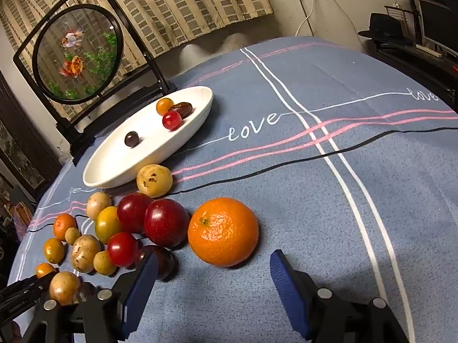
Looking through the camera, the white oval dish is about 0.327 m away.
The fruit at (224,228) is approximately 0.044 m in width.
